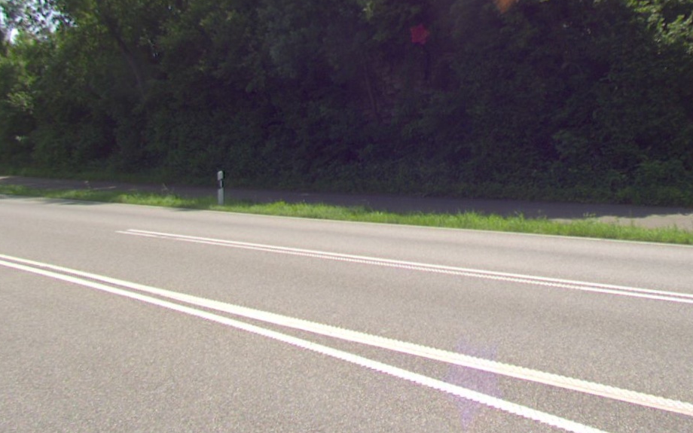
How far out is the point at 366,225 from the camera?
16.0 meters

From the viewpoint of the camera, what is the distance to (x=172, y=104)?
38.8 m

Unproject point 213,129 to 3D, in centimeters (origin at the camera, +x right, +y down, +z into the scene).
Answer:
(-602, -386, 3467)

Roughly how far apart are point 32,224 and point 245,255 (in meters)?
8.96

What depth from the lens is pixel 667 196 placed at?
18443 millimetres

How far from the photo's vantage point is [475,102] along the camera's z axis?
76.7 ft

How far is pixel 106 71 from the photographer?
133ft

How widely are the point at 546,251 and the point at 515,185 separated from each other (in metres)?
11.6

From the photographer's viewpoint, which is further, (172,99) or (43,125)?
(43,125)

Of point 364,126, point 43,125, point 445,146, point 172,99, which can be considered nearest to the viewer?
point 445,146

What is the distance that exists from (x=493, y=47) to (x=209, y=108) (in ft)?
56.4

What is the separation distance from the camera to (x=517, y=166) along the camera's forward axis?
2271 cm

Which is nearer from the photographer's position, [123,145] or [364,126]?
[364,126]

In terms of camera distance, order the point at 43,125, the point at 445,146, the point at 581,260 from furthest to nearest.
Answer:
1. the point at 43,125
2. the point at 445,146
3. the point at 581,260

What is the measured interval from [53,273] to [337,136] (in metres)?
20.4

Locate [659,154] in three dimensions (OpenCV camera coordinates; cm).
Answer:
(862, -163, 2002)

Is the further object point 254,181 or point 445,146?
point 254,181

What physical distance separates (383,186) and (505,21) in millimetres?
7301

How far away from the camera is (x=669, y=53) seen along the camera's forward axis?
19067mm

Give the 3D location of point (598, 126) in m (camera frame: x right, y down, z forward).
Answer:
(7.90, -2.71, 22.86)

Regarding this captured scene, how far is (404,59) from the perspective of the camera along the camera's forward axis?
25.2m

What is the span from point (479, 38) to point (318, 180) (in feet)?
30.3

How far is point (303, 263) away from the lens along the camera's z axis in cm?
1043
